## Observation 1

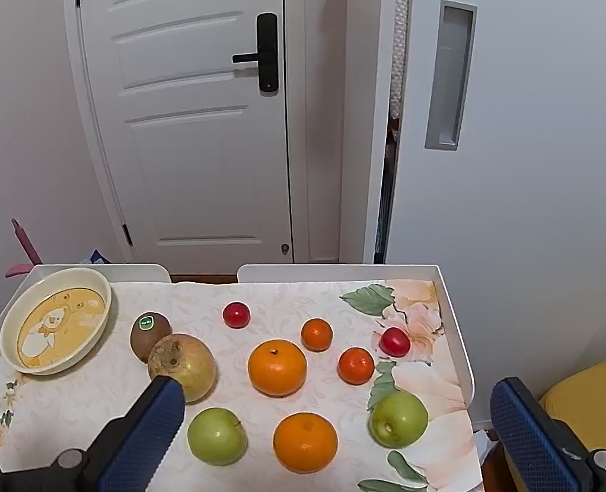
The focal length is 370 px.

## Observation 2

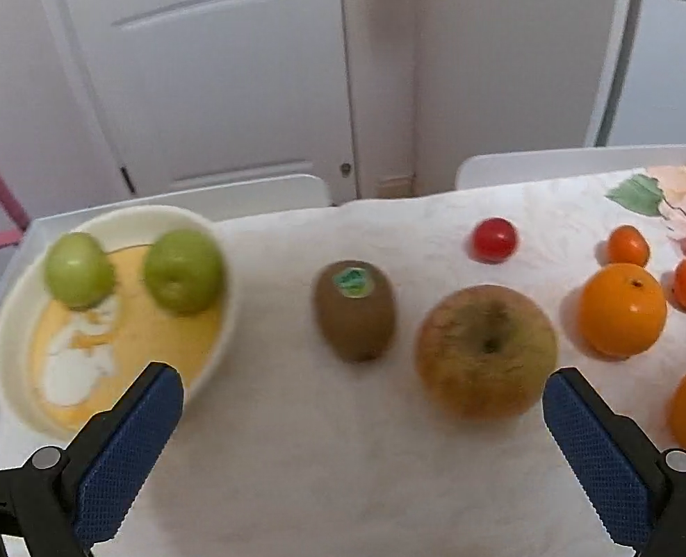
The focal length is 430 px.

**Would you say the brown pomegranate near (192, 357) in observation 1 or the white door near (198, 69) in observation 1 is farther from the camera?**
The white door.

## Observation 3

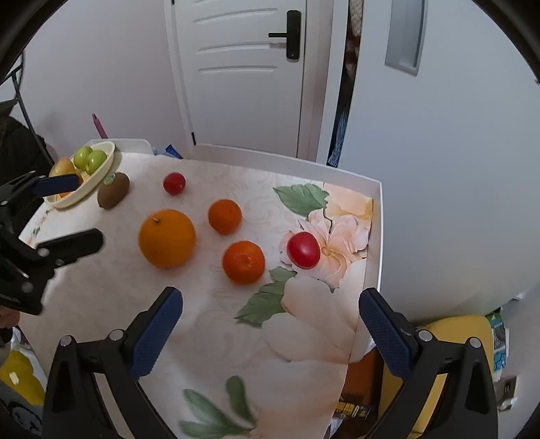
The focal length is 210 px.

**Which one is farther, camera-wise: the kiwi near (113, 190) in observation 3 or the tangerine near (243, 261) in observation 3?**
The kiwi is more distant.

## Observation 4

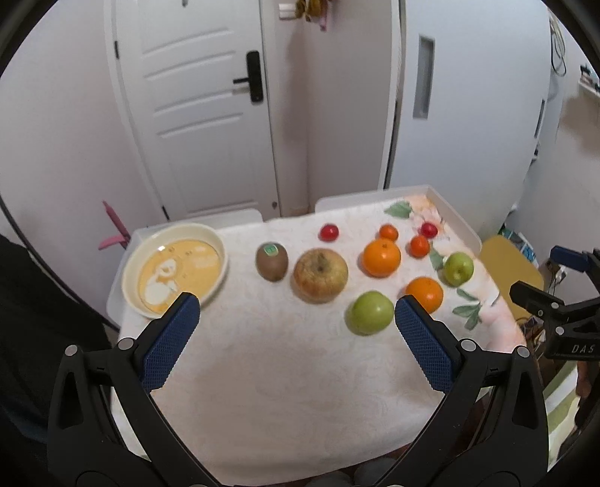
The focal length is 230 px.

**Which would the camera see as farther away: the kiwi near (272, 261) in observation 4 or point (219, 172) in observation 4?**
Point (219, 172) in observation 4 is further away.

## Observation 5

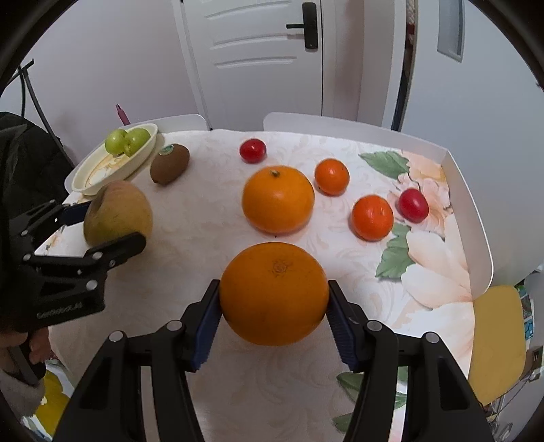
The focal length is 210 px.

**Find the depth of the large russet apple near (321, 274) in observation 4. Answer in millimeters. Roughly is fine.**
I'd say 281 mm.

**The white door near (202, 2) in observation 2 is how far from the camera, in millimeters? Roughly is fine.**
Roughly 871 mm from the viewpoint.

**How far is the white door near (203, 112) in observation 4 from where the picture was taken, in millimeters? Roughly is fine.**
989 mm from the camera.

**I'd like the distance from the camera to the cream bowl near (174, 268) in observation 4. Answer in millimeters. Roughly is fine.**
355 mm or so.

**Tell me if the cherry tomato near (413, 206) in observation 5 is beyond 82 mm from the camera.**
yes

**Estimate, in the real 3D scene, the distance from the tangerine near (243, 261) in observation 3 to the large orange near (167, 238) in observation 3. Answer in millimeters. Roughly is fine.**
About 71 mm.

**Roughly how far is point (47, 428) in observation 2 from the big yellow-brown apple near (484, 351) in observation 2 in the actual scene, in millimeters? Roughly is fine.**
253 mm

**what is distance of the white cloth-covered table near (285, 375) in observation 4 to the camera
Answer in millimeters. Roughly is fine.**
Around 234 mm.

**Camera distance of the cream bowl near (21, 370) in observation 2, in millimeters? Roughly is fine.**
Roughly 236 mm.

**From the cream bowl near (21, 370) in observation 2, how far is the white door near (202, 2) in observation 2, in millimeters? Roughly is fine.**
They're about 996 mm apart.

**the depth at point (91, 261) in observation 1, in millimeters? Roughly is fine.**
It's 1310 mm away.

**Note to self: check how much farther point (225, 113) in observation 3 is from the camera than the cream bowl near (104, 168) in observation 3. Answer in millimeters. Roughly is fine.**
Roughly 861 mm farther from the camera.

